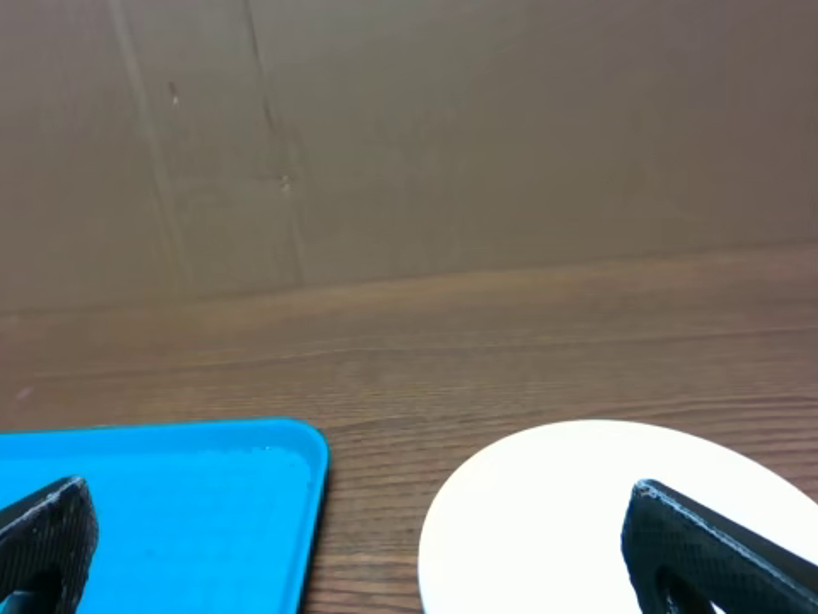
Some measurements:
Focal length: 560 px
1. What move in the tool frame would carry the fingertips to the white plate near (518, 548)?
right 8.2 cm / down 15.9 cm / forward 13.3 cm
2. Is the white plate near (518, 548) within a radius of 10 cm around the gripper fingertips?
no
